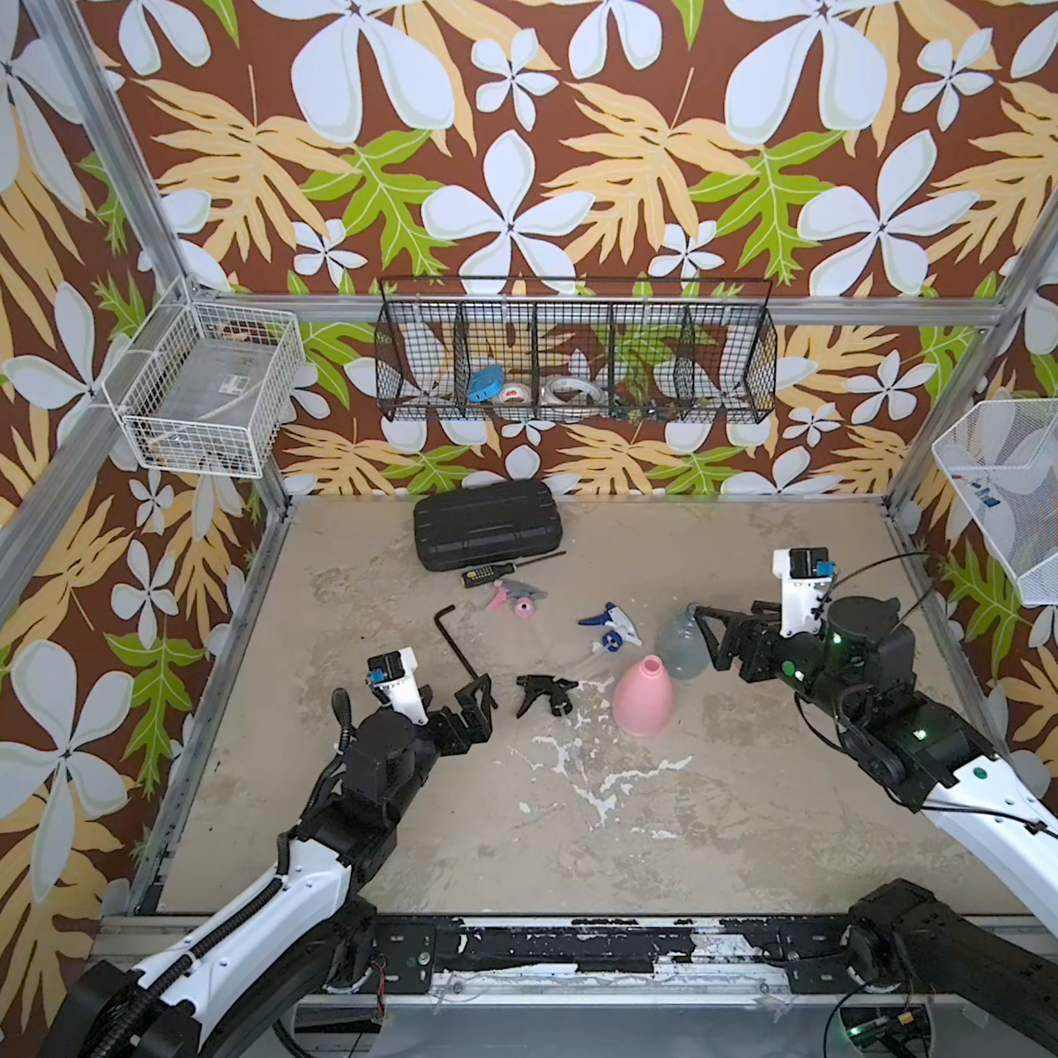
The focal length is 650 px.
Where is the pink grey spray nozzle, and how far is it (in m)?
(524, 597), 1.068 m
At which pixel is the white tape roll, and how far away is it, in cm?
(574, 389), 100.6 cm
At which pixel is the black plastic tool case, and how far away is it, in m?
(495, 522), 1.114 m
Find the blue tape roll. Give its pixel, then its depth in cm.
(486, 384), 96.9 cm
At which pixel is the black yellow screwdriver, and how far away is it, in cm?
(486, 574), 109.7 cm
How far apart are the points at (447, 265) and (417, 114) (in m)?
0.185
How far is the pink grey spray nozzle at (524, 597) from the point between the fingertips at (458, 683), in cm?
25.7
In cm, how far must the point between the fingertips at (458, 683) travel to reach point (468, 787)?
17.0
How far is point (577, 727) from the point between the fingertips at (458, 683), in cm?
20.3
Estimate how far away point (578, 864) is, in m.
0.826
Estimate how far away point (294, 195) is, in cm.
84.3
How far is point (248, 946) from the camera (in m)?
0.491
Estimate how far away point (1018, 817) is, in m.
0.480
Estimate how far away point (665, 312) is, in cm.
94.1
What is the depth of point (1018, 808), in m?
0.486
